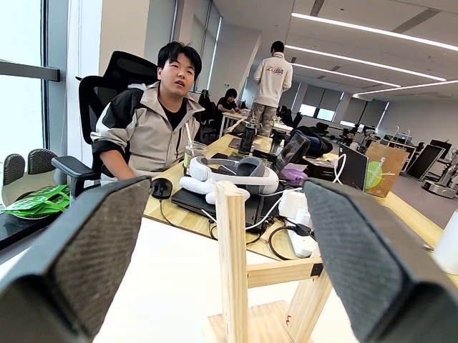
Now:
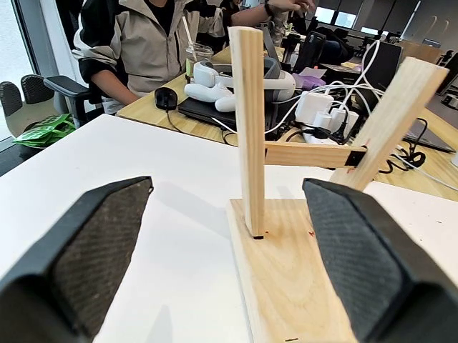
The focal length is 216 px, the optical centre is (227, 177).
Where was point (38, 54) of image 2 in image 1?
[52, 132]
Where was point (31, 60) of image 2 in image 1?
[45, 136]
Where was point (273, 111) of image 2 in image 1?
[258, 202]
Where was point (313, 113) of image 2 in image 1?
[295, 210]
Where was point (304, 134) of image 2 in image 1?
[287, 230]
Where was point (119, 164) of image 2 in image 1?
hidden
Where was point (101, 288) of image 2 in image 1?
on the gripper
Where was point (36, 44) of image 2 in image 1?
[52, 124]
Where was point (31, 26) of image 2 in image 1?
[51, 109]
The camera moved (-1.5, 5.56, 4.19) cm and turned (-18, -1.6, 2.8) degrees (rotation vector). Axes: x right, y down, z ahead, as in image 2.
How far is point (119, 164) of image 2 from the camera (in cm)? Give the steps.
In image 1: hidden, so can't triangulate
Estimated depth ≈ 35.8 cm
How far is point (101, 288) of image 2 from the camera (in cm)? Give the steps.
In image 1: it moves with the camera, so can't triangulate
Estimated depth ≈ 6.3 cm
